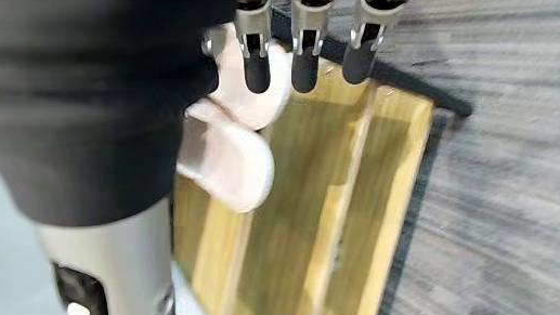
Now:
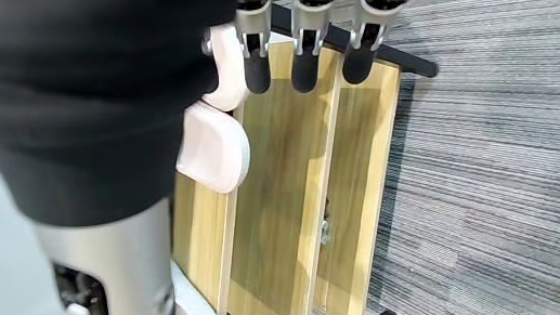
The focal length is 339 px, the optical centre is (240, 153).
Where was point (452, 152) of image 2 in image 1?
[478, 196]
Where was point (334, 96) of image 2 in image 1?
[363, 126]
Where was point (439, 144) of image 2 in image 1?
[465, 186]
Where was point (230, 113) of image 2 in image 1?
[257, 132]
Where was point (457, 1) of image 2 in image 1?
[500, 44]
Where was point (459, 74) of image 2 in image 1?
[495, 117]
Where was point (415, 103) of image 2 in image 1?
[445, 141]
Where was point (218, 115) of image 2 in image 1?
[243, 132]
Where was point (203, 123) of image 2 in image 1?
[226, 139]
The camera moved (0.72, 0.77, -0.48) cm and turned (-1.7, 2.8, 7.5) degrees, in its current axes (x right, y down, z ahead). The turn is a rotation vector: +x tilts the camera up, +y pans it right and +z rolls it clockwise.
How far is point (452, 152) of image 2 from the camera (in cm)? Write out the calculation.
In image 1: (478, 196)
Lens distortion: small
With the camera's turn undone = (478, 196) rotated by (1.7, -2.8, -7.5) degrees = (456, 155)
Shift in x = 456 - 452 = 4 px, too small to triangulate
Depth by eye ≈ 62.9 cm
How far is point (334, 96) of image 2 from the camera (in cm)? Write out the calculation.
In image 1: (363, 126)
Lens distortion: small
With the camera's turn undone = (363, 126) rotated by (1.7, -2.8, -7.5) degrees = (340, 102)
Shift in x = 340 - 334 = 6 px, too small to triangulate
Depth by eye ≈ 50.2 cm
